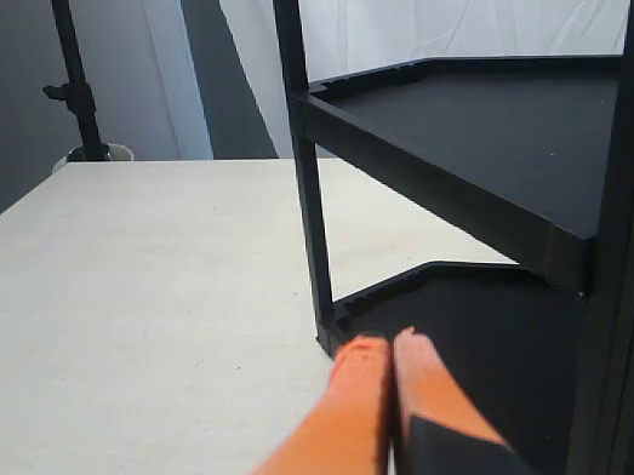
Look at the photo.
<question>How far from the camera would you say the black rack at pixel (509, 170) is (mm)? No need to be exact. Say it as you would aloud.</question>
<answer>Two hundred forty-six millimetres.</answer>
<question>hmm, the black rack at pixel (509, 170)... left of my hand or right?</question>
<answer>Right.</answer>
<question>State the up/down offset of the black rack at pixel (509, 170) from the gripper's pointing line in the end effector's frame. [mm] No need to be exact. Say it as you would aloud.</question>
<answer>Up: three millimetres.</answer>
